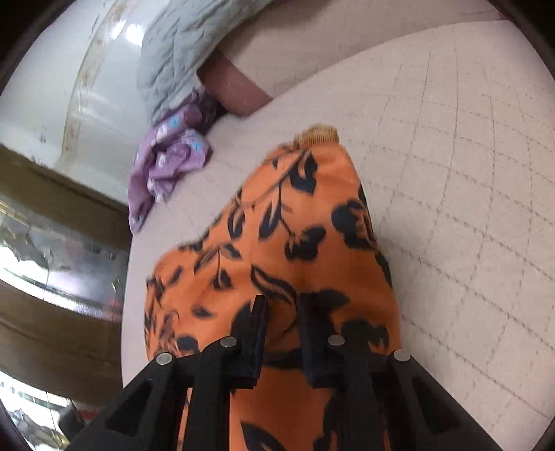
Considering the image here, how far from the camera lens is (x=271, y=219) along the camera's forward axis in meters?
0.134

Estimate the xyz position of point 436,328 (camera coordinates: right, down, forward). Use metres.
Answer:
(0.094, 0.051, 0.097)

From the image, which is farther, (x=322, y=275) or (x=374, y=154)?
(x=374, y=154)

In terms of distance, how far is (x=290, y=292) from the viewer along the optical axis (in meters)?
0.112

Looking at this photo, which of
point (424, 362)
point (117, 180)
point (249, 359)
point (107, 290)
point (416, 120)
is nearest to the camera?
point (249, 359)

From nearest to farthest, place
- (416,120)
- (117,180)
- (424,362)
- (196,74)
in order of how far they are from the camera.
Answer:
(424,362) < (416,120) < (196,74) < (117,180)

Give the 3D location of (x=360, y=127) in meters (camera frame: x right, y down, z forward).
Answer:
(0.080, -0.117, 0.181)

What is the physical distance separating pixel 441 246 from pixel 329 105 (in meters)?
0.215

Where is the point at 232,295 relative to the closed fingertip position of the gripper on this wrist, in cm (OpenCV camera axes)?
(-3.3, -0.3, 0.6)

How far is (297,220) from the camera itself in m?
0.123

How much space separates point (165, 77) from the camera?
0.773 feet

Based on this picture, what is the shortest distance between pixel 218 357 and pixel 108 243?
1.084 meters

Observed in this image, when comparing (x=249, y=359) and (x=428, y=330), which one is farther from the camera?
(x=428, y=330)

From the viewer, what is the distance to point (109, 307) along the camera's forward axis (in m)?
0.700

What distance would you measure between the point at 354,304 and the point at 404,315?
1.90 inches

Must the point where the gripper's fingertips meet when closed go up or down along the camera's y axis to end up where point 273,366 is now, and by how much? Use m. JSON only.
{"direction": "down", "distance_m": 0.026}

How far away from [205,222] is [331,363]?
0.946 feet

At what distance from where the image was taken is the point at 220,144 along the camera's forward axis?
389 mm

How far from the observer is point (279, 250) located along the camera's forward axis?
0.404 ft

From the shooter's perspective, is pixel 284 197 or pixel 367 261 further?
pixel 284 197

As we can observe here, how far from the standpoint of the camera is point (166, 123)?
0.319 meters

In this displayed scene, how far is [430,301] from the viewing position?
0.105 m

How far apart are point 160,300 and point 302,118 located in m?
0.280

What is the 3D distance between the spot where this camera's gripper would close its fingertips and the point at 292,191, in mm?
69

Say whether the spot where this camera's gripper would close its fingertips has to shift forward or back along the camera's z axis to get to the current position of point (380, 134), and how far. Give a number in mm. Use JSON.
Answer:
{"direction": "forward", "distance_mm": 34}

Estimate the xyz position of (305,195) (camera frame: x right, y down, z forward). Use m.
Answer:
(0.015, -0.029, 0.125)

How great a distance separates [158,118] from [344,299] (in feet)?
1.392
